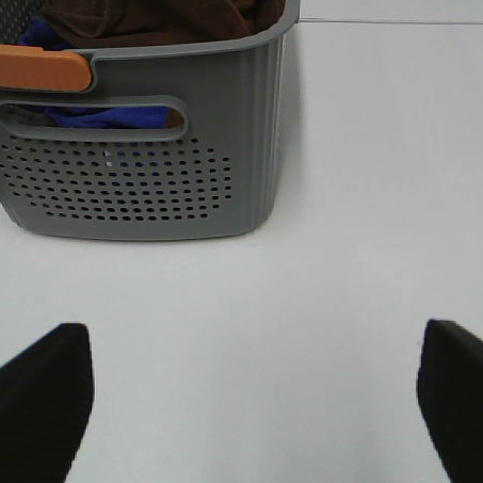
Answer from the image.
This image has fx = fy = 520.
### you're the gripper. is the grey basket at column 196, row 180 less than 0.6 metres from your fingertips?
yep

